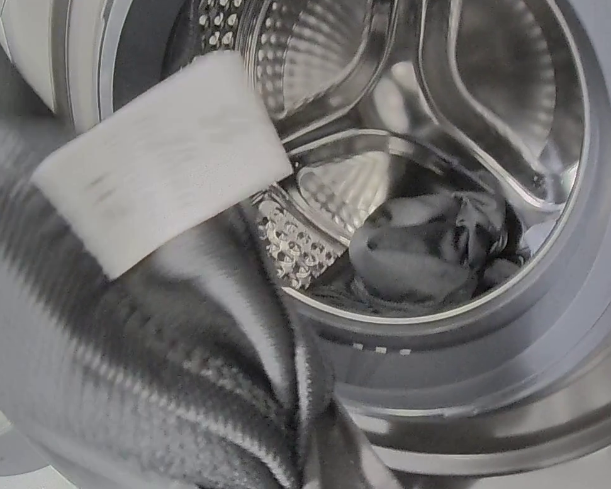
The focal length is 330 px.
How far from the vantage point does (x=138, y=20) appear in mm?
154

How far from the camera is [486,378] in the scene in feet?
0.548

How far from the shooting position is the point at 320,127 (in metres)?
0.444

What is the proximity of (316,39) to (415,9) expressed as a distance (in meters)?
0.140

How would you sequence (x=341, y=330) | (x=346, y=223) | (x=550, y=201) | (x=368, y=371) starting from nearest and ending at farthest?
1. (x=368, y=371)
2. (x=341, y=330)
3. (x=550, y=201)
4. (x=346, y=223)

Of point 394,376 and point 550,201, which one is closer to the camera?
point 394,376

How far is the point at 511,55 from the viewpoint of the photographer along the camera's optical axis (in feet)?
1.000

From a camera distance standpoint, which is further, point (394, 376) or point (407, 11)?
point (407, 11)

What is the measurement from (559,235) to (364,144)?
294 mm

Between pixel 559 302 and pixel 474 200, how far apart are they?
0.243 m

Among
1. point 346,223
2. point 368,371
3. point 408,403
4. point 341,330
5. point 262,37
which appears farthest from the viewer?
point 346,223

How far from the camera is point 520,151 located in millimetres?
355

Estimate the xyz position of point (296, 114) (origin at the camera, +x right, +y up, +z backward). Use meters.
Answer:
(-0.012, 0.192, -0.459)

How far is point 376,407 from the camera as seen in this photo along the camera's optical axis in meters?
0.217

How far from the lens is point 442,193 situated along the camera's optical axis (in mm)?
382

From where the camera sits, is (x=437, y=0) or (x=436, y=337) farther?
(x=437, y=0)

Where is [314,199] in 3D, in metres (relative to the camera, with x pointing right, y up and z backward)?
(0.015, 0.072, -0.526)

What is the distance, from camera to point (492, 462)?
0.188 meters

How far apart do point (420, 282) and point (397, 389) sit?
121mm

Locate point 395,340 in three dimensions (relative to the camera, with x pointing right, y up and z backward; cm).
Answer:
(7.4, -7.9, -26.6)

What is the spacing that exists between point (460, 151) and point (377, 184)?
0.127 meters

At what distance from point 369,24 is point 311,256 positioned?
327 millimetres

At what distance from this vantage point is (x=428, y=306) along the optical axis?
0.301 metres
